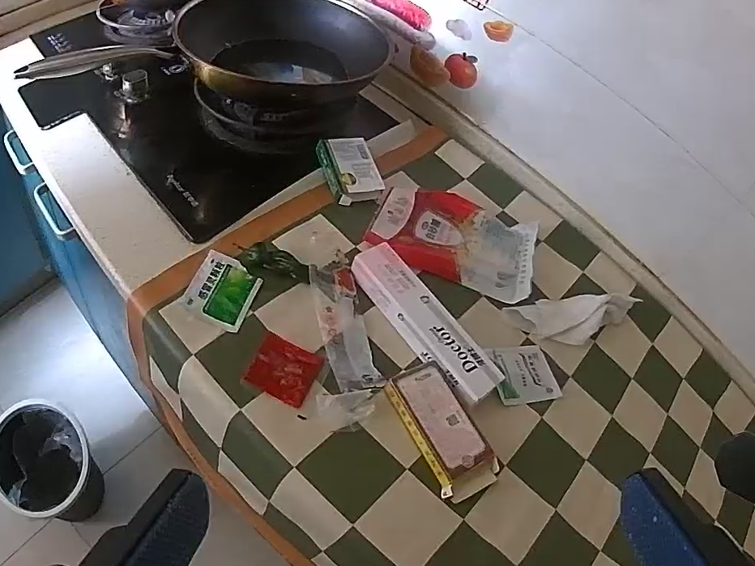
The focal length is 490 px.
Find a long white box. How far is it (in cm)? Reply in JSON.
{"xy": [390, 282], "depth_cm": 54.5}
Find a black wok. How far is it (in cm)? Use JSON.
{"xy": [268, 48], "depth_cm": 66.0}
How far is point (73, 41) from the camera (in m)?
0.651
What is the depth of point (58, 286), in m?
1.191
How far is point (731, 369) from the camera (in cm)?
68.7
